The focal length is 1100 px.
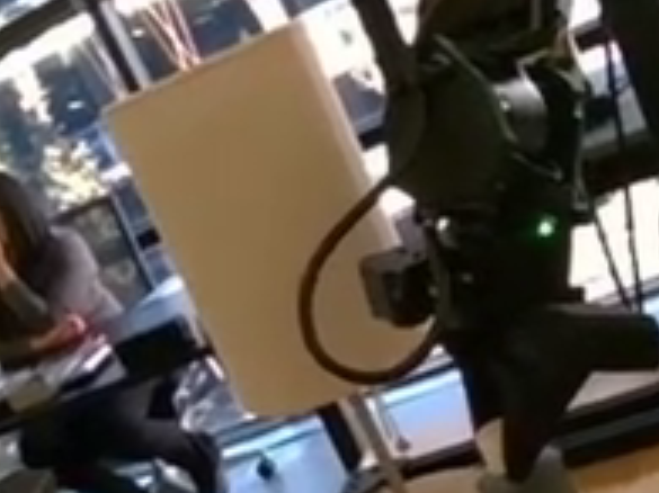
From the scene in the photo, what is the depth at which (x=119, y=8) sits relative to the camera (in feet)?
11.88

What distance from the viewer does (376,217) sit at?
2.449 feet

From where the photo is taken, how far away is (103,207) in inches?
139.31

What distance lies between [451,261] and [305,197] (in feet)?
0.68

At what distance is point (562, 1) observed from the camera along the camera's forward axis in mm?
561

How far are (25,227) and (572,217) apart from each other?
2483mm

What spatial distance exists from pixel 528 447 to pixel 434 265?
116 mm

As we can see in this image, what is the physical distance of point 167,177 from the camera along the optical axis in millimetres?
741

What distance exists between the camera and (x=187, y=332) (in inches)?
89.96

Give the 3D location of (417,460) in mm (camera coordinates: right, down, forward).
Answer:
(77, 192, 971)

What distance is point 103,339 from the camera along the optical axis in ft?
8.13

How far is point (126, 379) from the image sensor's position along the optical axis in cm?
231.4

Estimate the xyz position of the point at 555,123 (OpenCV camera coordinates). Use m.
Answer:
(0.112, -0.060, 0.561)

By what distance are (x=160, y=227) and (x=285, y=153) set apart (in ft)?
0.34

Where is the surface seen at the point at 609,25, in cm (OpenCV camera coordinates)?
(19.1, -15.0, 77.8)

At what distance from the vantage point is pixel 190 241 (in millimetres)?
755
